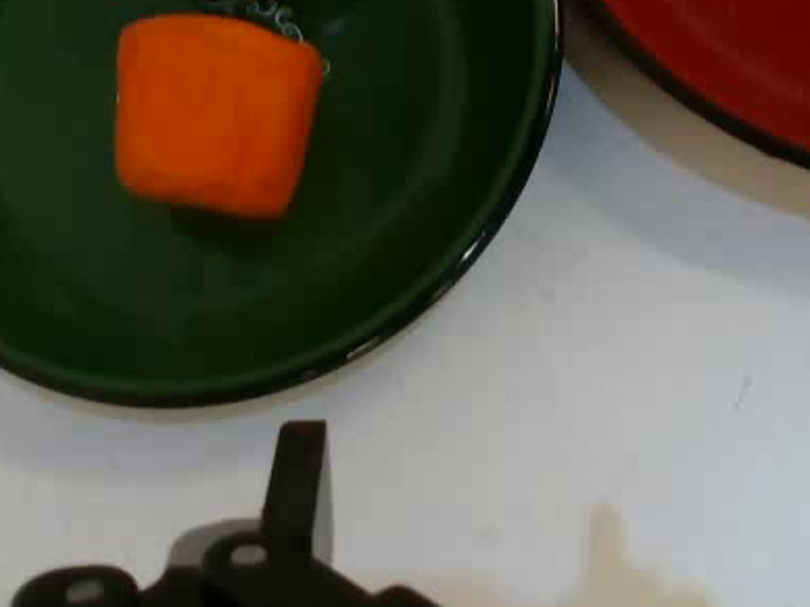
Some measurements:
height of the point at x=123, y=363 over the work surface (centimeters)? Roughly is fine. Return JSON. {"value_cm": 2}
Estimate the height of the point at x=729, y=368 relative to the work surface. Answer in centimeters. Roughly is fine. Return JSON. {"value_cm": 0}
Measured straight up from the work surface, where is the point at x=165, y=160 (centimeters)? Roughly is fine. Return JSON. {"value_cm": 6}
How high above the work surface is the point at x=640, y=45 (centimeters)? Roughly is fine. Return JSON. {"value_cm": 4}
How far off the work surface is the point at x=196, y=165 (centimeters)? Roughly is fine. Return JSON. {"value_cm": 6}
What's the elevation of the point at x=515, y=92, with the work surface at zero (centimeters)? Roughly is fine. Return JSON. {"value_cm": 2}
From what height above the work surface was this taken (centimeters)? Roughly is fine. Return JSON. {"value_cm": 38}
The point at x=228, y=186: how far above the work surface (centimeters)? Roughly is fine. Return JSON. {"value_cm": 5}
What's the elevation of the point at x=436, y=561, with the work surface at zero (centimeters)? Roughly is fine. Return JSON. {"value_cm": 0}
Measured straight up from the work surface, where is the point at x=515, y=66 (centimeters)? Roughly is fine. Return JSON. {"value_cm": 2}
